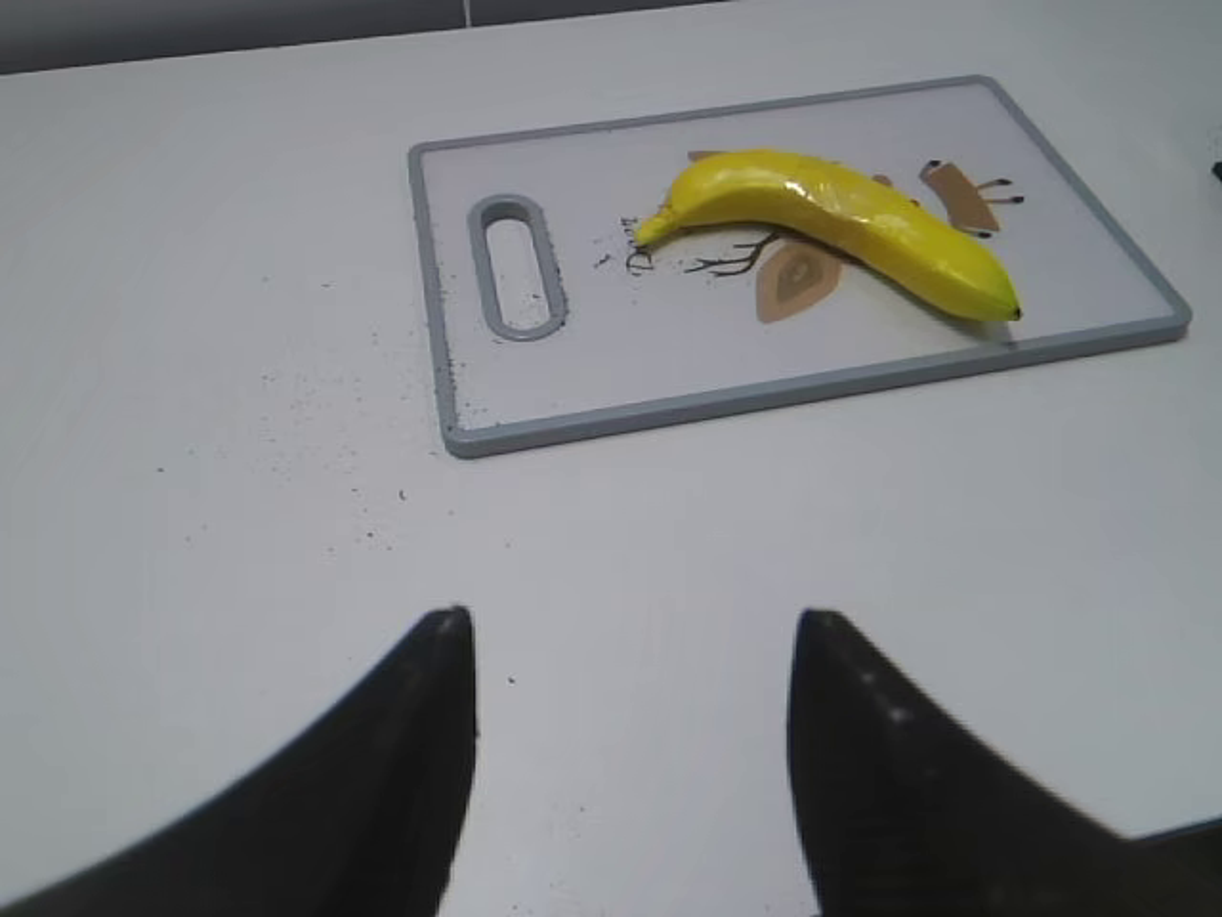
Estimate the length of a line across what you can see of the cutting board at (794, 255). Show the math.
Real size ≈ 36.4 cm
Edge pixels: (426, 303), (1108, 215)
Size in the image = √((1108 - 426)² + (303 - 215)²) = 688 px
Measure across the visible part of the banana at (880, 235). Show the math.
Real size ≈ 16.5 cm
Edge pixels: (670, 189), (999, 261)
Size in the image = √((999 - 670)² + (261 - 189)²) = 337 px
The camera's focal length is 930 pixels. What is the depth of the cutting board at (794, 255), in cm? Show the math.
Distance from the camera = focal length × real size / size in the image = 930 × 36.4 / 688 = 49.2 cm
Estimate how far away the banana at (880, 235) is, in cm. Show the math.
Distance from the camera = focal length × real size / size in the image = 930 × 16.5 / 337 = 45.5 cm
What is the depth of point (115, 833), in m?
0.327
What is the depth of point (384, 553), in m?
0.393
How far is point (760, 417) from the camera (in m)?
0.432
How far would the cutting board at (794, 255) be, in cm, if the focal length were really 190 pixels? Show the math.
Distance from the camera = focal length × real size / size in the image = 190 × 36.4 / 688 = 10.1 cm
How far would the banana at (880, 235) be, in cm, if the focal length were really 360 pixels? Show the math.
Distance from the camera = focal length × real size / size in the image = 360 × 16.5 / 337 = 17.6 cm
